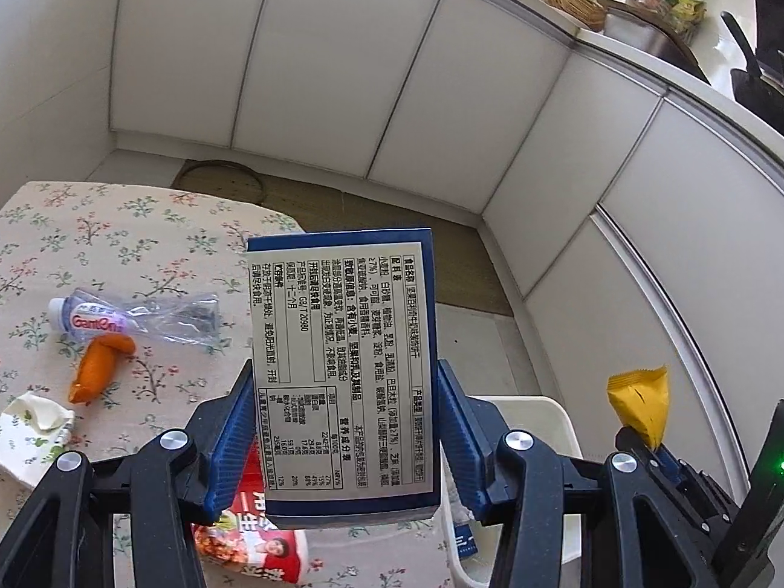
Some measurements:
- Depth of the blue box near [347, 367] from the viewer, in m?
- about 0.105 meters
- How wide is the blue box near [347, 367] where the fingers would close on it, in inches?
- about 2.1 inches
